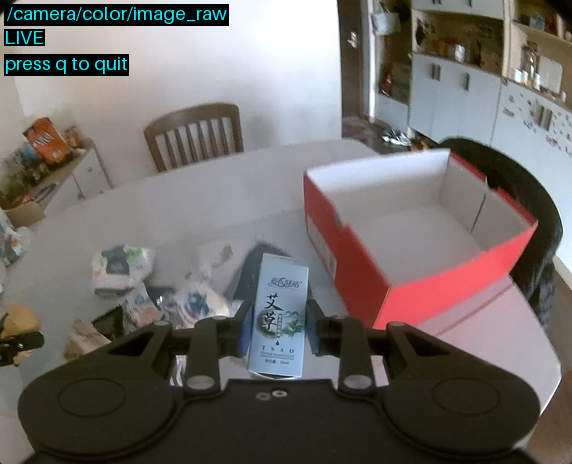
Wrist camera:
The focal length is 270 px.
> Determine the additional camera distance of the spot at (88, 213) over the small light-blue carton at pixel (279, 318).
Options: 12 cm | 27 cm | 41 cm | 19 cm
41 cm
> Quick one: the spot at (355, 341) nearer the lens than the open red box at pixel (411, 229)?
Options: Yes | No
Yes
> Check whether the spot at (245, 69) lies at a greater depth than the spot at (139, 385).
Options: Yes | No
Yes
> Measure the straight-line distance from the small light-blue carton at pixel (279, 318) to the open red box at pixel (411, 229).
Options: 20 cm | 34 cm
34 cm
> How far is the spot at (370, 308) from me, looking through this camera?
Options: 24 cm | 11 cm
24 cm
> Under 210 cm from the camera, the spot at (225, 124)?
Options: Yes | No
Yes
